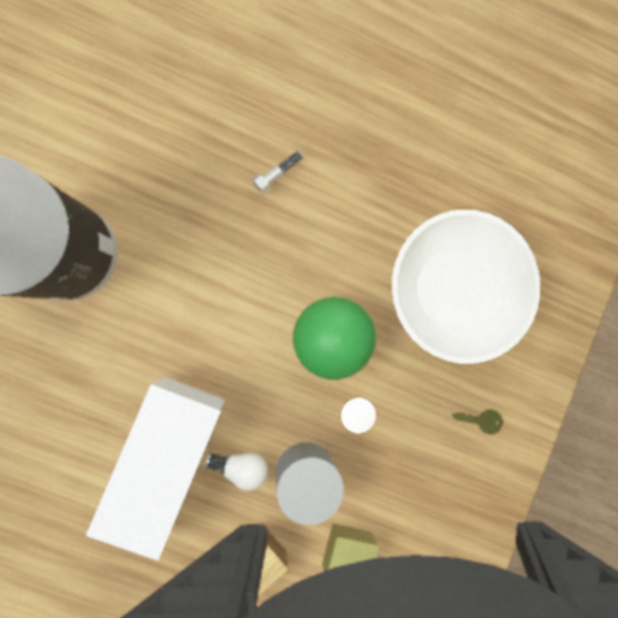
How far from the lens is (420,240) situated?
0.446 metres

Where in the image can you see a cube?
(348, 546)

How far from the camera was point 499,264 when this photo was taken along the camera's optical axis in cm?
46.1

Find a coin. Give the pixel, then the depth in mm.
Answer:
(358, 415), 462 mm

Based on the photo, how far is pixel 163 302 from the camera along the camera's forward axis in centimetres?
45.5

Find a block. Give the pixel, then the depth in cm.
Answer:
(156, 468), 39.7 cm

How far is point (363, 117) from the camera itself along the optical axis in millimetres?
468

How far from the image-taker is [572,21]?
0.481 m

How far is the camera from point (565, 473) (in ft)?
3.991

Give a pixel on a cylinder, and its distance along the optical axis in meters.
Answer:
(309, 483), 0.408 meters

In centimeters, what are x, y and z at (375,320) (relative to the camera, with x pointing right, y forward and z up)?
(4.9, 46.6, -0.9)

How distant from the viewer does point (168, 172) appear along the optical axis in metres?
0.457

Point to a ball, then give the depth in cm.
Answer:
[334,338], 40.7 cm

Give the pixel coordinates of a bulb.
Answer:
[240,469]

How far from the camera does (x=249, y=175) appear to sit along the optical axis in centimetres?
46.1
